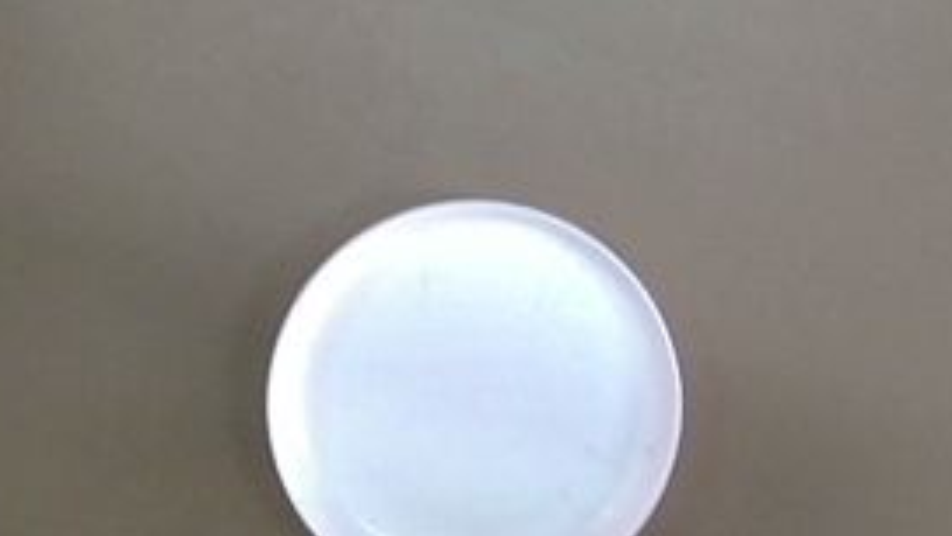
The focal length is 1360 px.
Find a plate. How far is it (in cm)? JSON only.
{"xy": [477, 387], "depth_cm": 62.3}
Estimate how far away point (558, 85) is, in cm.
62.0
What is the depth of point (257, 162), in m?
0.618
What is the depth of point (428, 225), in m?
0.610
